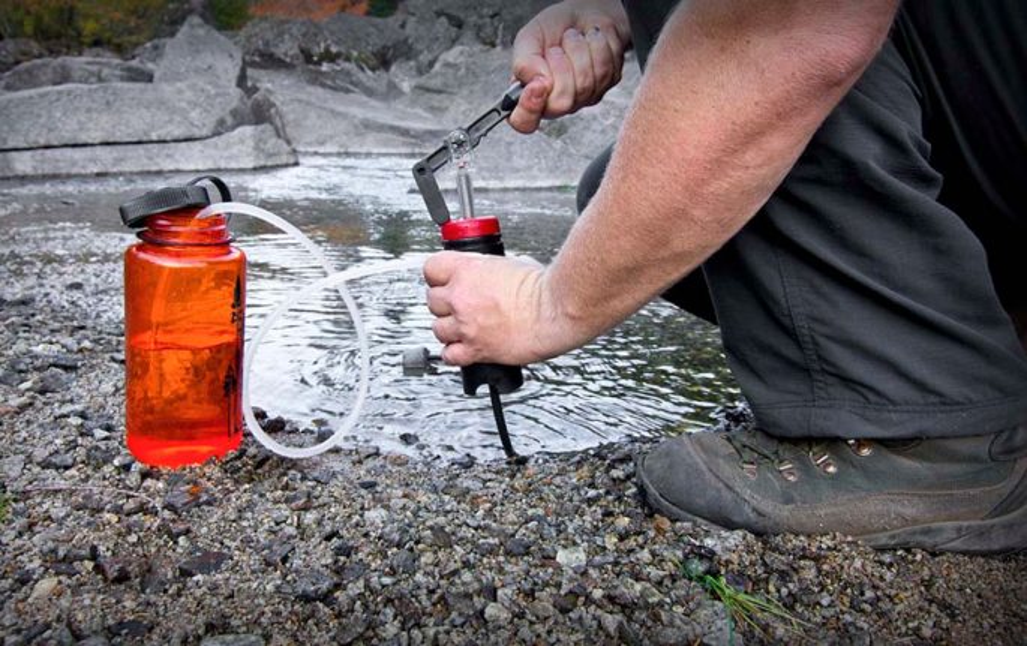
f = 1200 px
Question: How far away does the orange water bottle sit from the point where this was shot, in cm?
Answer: ~92.8 cm

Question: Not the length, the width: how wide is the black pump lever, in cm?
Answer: ~2.5 cm

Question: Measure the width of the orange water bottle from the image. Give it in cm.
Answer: ~8.8 cm

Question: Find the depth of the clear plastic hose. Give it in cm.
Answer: ~95.2 cm

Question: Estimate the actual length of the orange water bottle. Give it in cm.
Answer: ~21.3 cm

